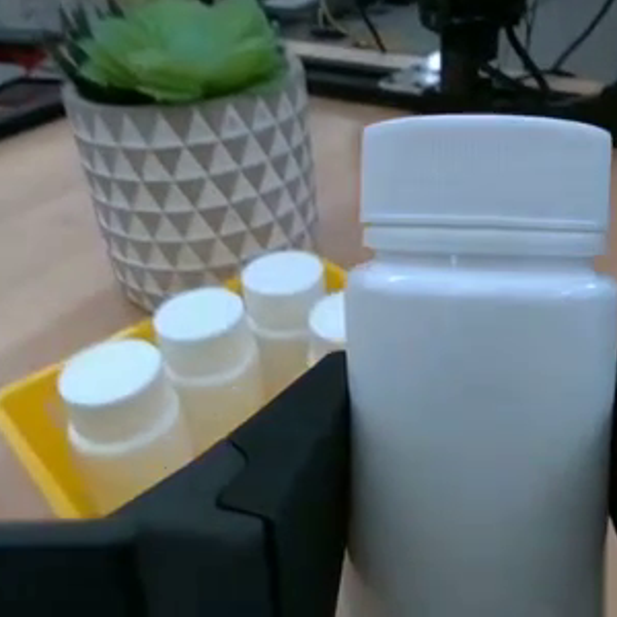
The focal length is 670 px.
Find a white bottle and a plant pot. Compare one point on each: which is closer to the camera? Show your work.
White bottle: pixel (482, 301), depth ≈ 7.9 cm
Plant pot: pixel (198, 171), depth ≈ 33.7 cm
Compare the depths: 7.9 < 33.7
Closer to the camera: white bottle
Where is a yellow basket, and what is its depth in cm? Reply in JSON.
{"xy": [23, 408], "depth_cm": 24.9}
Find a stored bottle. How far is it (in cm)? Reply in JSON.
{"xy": [202, 332], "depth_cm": 25.4}
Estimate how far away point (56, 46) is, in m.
0.348
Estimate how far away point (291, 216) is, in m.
0.383
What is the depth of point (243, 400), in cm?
27.3
